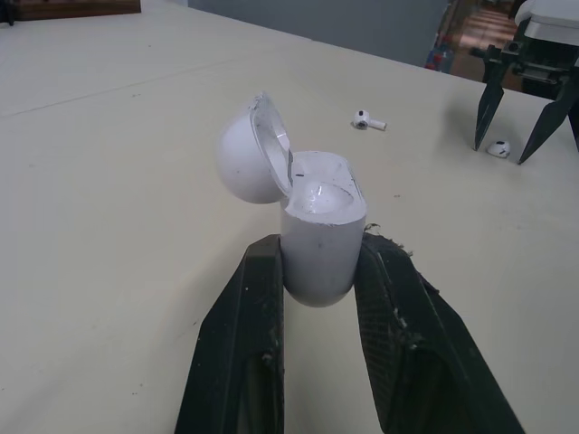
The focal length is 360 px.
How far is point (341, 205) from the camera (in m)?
0.082
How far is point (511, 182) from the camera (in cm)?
28.0
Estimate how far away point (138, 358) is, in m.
0.127
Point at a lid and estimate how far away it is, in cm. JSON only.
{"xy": [254, 154], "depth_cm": 8.0}
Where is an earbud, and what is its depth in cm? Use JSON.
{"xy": [363, 121], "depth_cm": 31.9}
